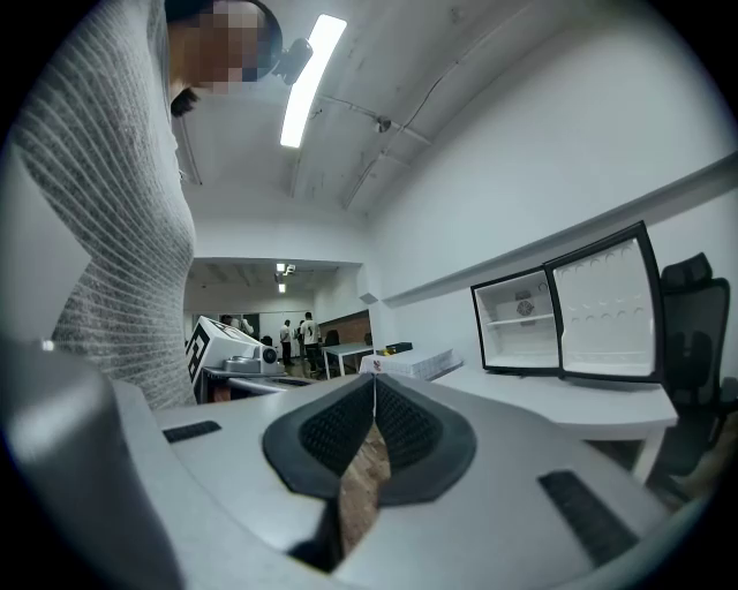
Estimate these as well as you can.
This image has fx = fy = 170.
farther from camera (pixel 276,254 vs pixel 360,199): pixel 360,199
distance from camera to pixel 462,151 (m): 1.32
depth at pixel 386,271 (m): 2.58
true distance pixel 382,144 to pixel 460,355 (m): 2.60
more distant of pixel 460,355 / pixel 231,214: pixel 231,214
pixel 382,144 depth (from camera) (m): 1.77
